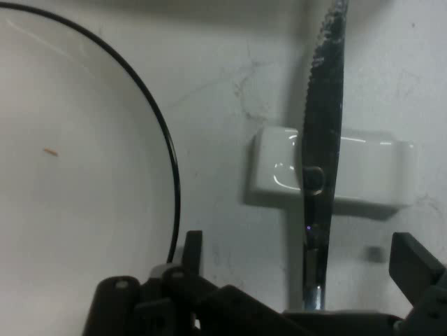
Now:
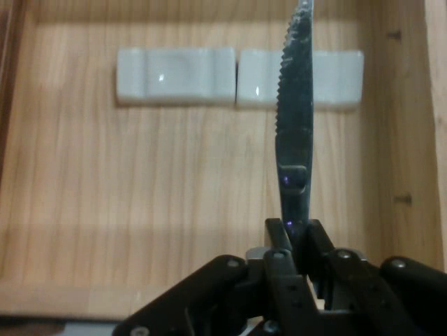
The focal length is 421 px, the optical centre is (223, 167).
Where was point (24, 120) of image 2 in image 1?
out of view
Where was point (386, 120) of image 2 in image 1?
out of view
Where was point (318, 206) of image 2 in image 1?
out of view
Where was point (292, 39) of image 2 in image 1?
moved
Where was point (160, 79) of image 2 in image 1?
out of view
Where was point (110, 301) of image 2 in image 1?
out of view
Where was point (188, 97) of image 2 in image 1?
out of view
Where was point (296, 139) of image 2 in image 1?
moved
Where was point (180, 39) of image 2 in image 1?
out of view
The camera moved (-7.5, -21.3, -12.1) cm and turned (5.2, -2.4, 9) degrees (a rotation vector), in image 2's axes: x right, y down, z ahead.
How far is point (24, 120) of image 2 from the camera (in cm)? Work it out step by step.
Match in image 1: out of view, so can't triangulate
Depth ≈ 39.5 cm
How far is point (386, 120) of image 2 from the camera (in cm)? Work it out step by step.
Match in image 1: out of view, so can't triangulate
Depth ≈ 37.0 cm
